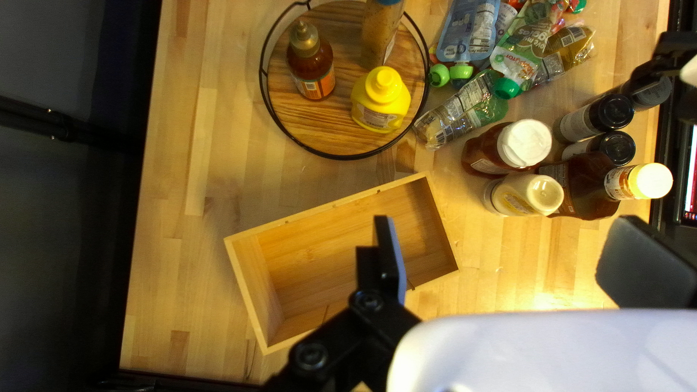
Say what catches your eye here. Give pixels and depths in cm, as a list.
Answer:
- brown sauce bottle [312, 68]: 44.0 cm
- yellow mustard bottle [381, 102]: 41.5 cm
- round rack [291, 131]: 55.5 cm

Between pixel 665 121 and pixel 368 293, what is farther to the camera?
pixel 665 121

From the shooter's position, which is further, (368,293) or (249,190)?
(249,190)

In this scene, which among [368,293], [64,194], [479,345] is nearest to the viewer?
[479,345]

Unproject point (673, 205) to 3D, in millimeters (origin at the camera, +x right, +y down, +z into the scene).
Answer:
(476, 3, 554)

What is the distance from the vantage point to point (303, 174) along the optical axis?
575 mm

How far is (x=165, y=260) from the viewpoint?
57.8cm

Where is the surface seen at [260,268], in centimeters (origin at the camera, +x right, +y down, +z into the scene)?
(-11.8, 8.9, 52.5)

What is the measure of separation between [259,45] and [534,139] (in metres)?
0.412

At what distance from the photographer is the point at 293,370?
0.303 ft

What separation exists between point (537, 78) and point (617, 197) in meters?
0.235

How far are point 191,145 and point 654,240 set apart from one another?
0.575 metres

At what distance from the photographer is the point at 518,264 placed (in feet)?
1.857

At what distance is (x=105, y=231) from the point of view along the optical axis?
72.9 cm

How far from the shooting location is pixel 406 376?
0.071 m

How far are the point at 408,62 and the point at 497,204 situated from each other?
0.237m

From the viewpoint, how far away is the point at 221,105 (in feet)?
1.903

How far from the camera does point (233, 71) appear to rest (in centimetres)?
58.1
